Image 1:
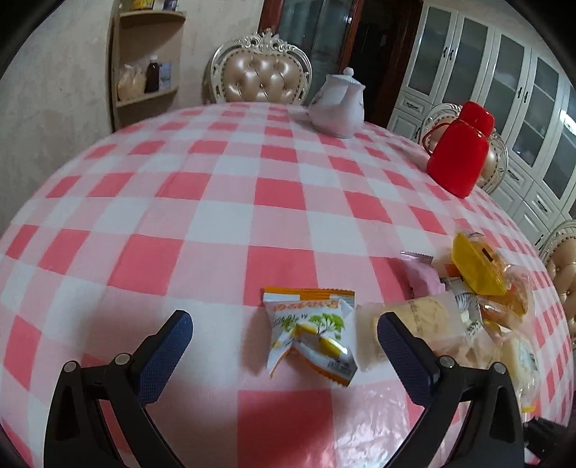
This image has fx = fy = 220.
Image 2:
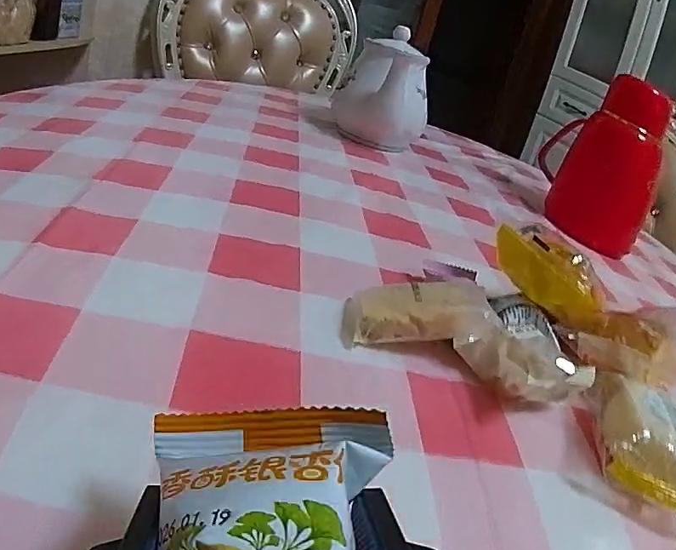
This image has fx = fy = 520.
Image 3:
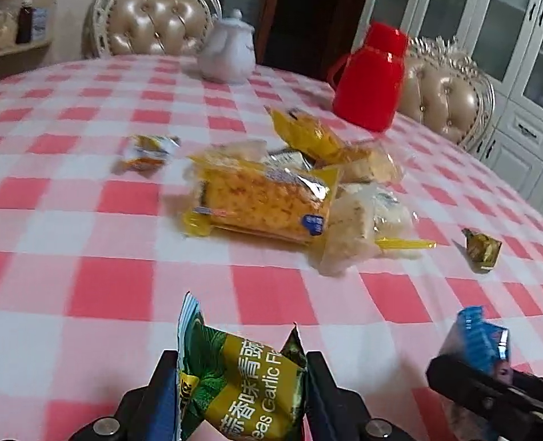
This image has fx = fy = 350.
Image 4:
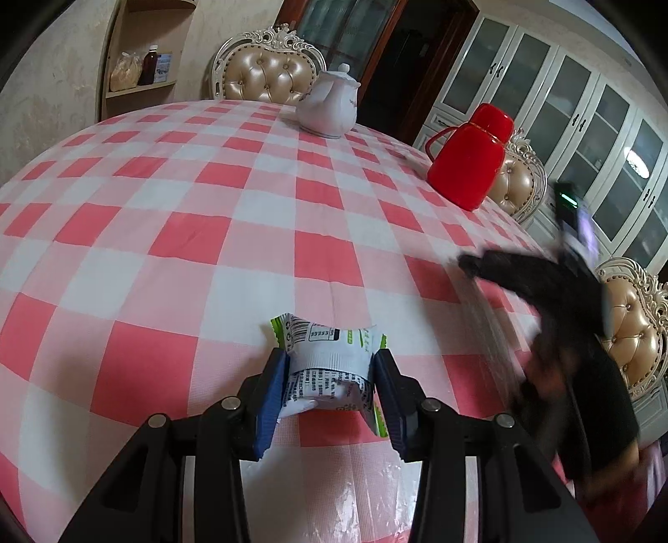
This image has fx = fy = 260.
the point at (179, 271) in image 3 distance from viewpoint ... 236 mm
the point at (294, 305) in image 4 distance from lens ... 162 mm
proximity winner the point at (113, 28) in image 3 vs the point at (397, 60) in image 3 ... the point at (397, 60) in image 3
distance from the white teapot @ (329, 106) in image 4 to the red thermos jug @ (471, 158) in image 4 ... 286 mm
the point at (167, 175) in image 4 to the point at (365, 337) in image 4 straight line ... 255 mm
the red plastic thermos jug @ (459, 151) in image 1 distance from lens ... 338 mm
